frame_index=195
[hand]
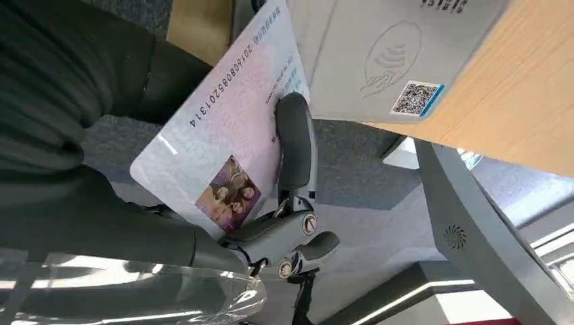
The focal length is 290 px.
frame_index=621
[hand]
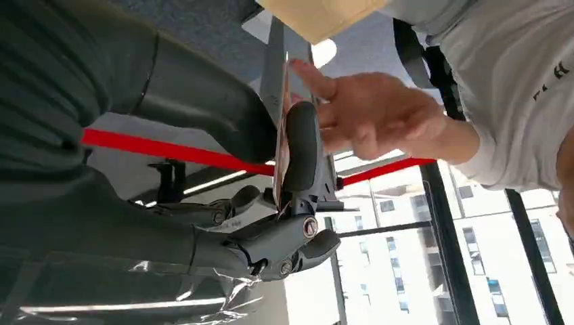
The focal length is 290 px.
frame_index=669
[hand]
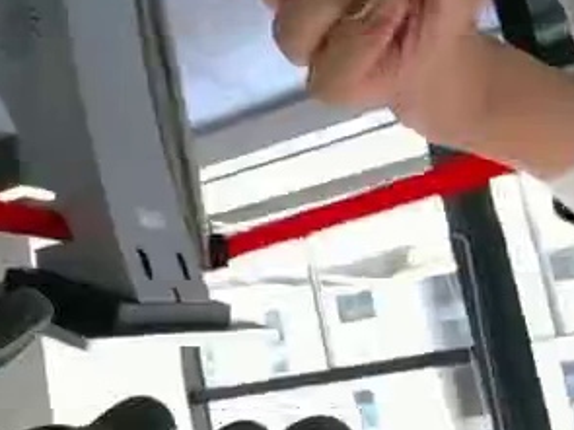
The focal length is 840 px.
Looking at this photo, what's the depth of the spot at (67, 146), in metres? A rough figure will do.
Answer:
1.2
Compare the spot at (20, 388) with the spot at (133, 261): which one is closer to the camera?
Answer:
spot at (133, 261)
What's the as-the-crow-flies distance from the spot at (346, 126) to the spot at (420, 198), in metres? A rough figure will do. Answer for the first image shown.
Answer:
0.8
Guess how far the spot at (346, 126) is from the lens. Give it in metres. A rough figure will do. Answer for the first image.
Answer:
1.2
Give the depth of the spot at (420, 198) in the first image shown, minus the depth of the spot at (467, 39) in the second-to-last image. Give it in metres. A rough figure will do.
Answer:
1.0
